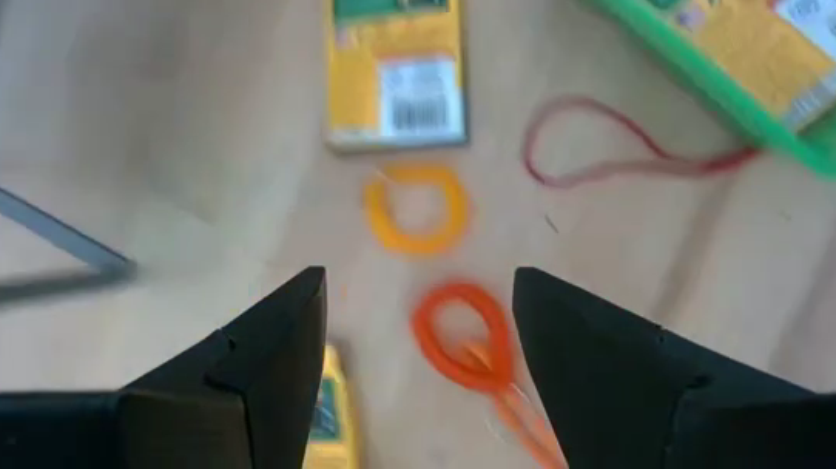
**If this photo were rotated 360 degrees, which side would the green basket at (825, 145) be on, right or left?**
right

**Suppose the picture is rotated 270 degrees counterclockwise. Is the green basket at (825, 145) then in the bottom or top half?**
bottom

